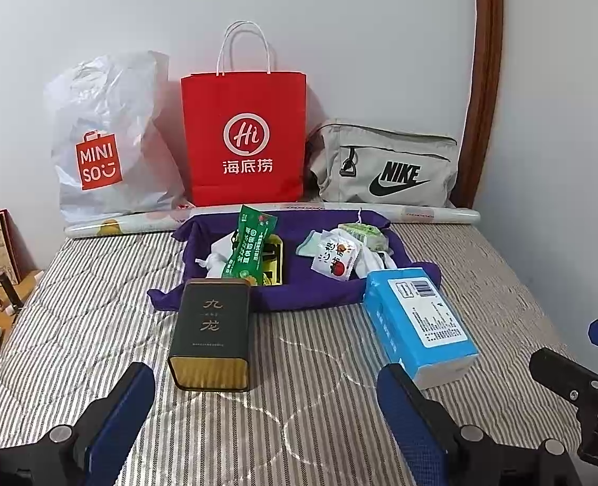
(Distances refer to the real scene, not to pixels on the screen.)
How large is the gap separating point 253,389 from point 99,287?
0.978 feet

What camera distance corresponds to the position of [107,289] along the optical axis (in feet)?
1.41

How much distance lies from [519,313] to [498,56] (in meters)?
0.65

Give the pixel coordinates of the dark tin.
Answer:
(214, 336)

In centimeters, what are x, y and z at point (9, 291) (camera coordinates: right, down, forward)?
(-68.8, 9.3, 54.0)

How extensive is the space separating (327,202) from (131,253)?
0.38m

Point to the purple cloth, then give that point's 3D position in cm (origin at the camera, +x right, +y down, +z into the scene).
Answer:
[303,291], at (0.6, 6.2, 41.2)

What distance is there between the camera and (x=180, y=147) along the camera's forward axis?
623 mm

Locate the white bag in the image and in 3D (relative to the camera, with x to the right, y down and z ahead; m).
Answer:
(108, 141), at (-0.320, -0.186, 0.471)

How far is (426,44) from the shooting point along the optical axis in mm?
649

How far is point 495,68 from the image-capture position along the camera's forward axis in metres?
0.65

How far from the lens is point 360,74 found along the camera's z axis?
0.67 meters

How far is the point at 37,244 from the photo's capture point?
683 millimetres

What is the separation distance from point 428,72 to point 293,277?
2.068 feet

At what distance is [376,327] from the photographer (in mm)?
400

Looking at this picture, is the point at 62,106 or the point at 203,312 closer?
the point at 203,312

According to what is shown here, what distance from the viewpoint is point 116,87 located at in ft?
1.49

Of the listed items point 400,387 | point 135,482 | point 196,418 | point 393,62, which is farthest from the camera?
point 393,62

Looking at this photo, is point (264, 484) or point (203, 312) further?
point (203, 312)

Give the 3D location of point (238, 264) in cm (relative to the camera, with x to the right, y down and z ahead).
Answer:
(-7.9, 2.8, 42.3)
